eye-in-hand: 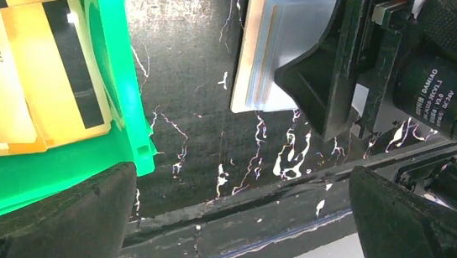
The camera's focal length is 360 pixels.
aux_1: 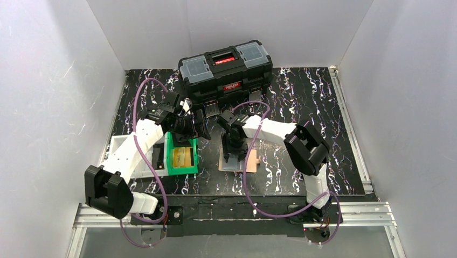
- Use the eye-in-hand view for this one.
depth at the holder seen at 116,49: 16.6 cm.
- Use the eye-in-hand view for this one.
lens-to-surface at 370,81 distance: 21.3 cm.
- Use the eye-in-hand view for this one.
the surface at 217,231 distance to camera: 39.8 cm.
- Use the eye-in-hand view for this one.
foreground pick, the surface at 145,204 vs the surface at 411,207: The surface at 411,207.
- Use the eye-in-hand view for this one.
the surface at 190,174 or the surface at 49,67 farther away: The surface at 190,174.
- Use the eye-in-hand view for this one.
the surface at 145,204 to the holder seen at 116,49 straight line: 19.7 cm.
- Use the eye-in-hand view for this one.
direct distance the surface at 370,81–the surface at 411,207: 13.3 cm.
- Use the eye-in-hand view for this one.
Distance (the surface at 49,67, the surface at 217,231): 25.2 cm.
